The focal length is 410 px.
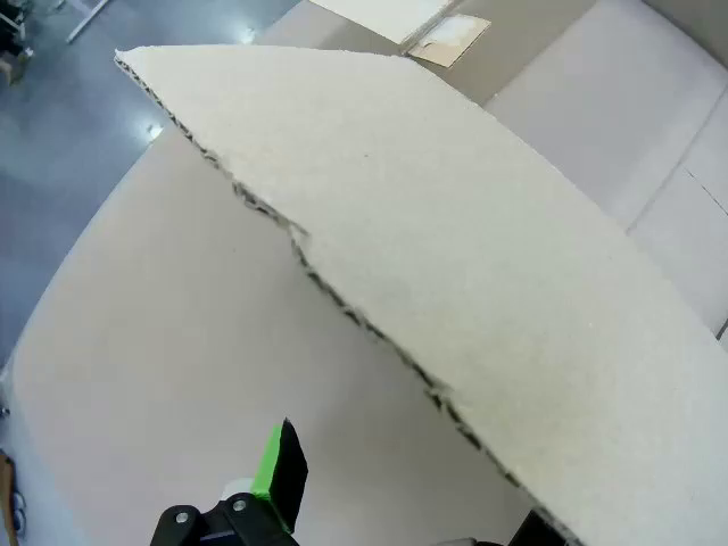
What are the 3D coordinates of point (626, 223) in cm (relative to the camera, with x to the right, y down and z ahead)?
(16.3, -4.4, 22.4)

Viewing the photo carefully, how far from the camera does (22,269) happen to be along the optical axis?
134.4cm

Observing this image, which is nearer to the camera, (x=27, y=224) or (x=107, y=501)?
(x=107, y=501)

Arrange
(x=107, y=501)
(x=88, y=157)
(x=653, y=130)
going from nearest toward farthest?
(x=653, y=130), (x=107, y=501), (x=88, y=157)

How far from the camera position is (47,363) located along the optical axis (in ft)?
1.028

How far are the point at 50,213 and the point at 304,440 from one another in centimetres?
174.3

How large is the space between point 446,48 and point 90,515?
0.462 m

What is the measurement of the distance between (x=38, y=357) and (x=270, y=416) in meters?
0.280

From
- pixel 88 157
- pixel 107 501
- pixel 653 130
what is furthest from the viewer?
pixel 88 157

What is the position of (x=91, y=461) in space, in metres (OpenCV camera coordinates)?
(-0.255, 0.154, 0.291)

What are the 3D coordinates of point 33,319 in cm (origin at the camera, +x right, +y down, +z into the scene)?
(-35.0, 2.8, 32.4)

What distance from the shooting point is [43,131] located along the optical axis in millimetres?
1411

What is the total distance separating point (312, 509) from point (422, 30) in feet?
0.927

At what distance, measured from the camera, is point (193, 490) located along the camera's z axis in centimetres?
26.6

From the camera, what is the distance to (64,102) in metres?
1.400

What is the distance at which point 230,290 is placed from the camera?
27.4cm

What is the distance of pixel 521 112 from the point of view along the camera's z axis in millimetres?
245

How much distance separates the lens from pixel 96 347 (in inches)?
11.73

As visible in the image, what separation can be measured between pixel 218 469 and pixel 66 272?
238mm

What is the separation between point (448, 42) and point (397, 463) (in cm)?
23.1

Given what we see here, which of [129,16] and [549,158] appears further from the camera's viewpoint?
[129,16]

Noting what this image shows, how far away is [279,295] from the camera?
266mm

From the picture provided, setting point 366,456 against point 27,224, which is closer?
point 366,456
